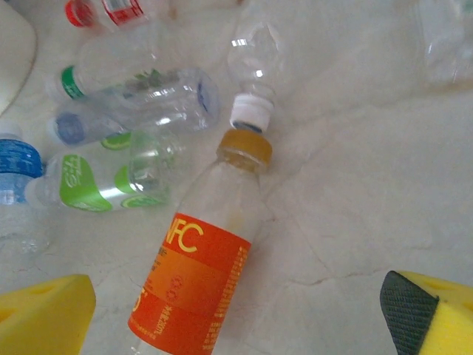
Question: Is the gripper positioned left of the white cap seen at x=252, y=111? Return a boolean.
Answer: True

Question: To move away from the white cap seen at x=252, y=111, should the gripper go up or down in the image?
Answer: Down.

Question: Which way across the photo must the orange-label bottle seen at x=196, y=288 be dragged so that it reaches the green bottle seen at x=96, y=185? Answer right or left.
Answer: Left.

